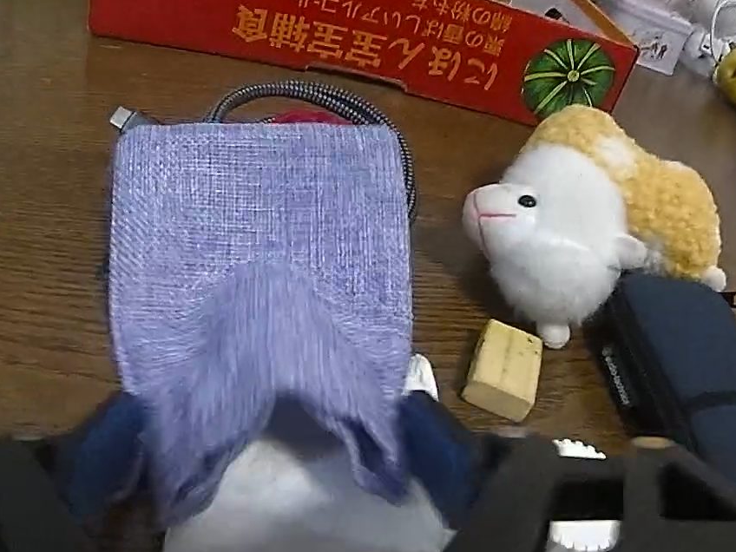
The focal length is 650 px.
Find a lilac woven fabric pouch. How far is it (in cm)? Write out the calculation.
Location: (259, 264)
Edge pixels: (111, 326), (410, 315)
Size in pixels = √((410 - 111)² + (326 - 315)²) = 299 px
Actual size ≈ 8.5 cm
Distance = focal length × actual size / size in pixels = 650 × 8.5 / 299 = 18.5 cm
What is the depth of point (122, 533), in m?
0.139
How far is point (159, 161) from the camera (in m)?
0.205
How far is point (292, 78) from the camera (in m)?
0.351
